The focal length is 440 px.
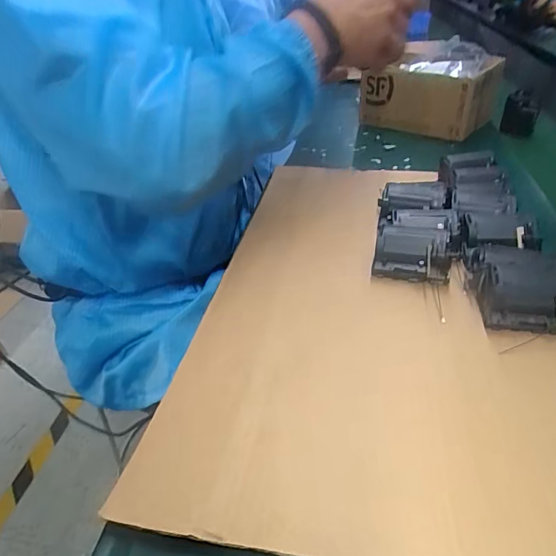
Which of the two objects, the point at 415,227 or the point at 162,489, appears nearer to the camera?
the point at 162,489

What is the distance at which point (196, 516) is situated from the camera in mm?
238

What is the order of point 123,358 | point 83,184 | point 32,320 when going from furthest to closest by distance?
point 32,320 → point 123,358 → point 83,184

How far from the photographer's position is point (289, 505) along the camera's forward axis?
0.244 m

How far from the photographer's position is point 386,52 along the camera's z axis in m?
0.541

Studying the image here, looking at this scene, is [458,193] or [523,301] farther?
[458,193]

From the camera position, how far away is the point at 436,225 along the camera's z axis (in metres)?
0.435

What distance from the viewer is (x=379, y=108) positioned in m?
0.799

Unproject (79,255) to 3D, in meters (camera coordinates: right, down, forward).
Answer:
(-0.244, -0.027, 0.538)

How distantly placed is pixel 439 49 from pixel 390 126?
0.585 feet

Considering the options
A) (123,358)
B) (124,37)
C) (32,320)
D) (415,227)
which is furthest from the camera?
(32,320)

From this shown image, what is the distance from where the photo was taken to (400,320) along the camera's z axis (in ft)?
1.237

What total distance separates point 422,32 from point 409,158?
1.626 m

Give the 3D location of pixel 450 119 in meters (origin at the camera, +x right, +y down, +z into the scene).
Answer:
(0.292, -0.268, 0.741)

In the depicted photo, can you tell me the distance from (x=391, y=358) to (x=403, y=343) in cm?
1.9

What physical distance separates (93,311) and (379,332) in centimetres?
40.2

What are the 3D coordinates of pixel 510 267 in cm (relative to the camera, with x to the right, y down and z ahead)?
(19.2, -0.9, 36.1)

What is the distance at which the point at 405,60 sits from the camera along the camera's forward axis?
2.720ft

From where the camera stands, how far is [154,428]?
0.942ft

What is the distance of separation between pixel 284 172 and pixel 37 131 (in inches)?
13.13

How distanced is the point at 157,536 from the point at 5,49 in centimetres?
39.1

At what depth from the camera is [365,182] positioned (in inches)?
23.73

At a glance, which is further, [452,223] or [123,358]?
[123,358]
